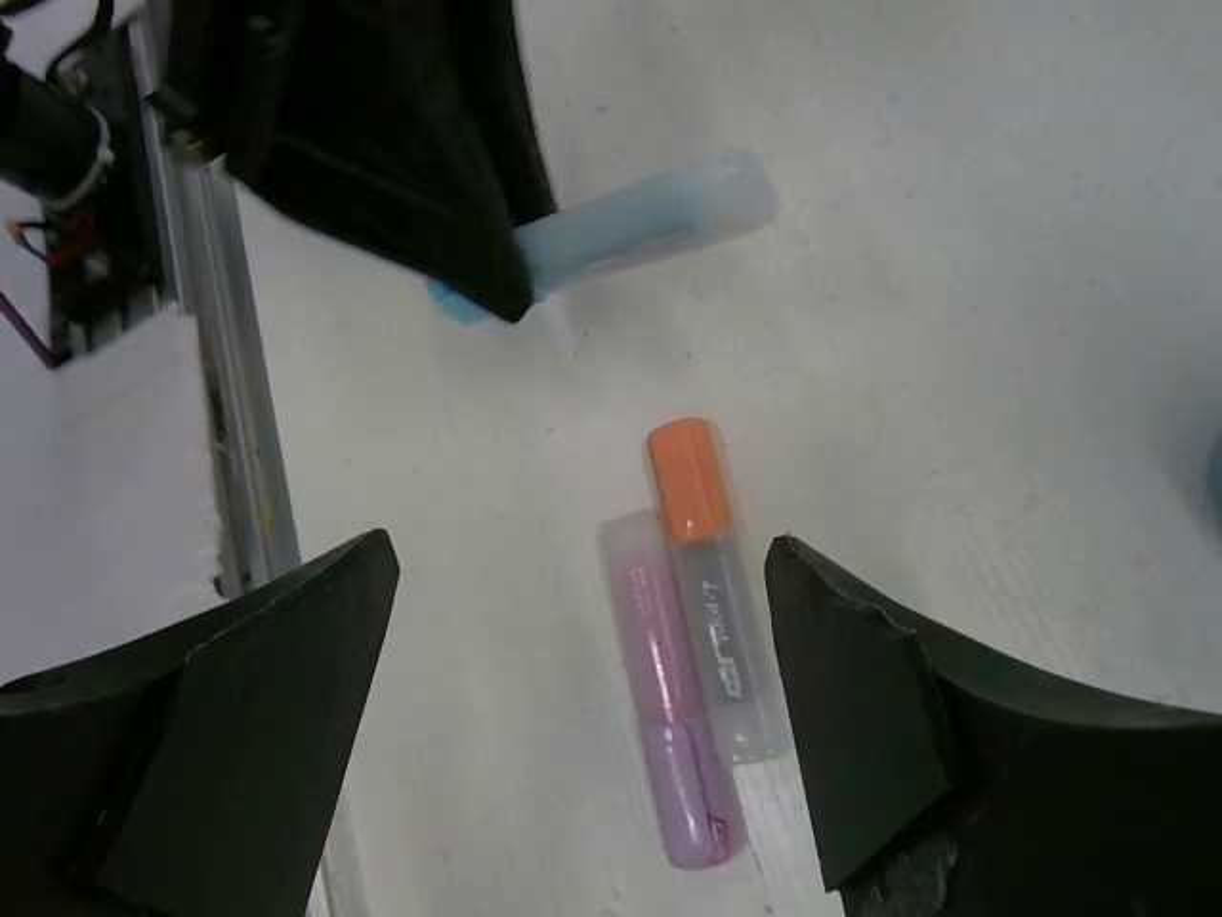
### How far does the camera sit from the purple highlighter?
9.3 inches

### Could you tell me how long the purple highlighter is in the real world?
4.6 inches

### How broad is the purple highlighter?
0.9 inches

